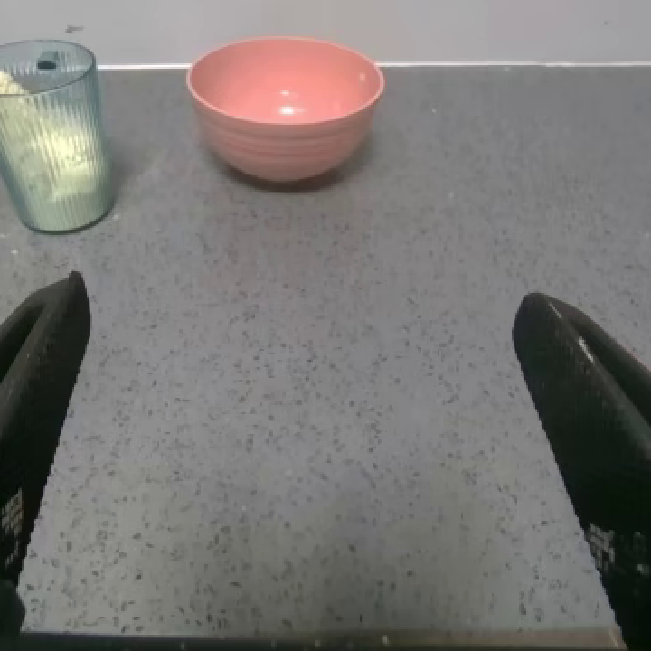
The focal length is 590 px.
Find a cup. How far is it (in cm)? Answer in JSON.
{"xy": [40, 138], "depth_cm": 36.7}
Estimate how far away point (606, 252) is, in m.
0.41
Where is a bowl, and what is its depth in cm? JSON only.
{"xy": [284, 107], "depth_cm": 50.7}
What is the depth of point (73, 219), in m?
0.42
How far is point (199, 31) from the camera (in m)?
0.60
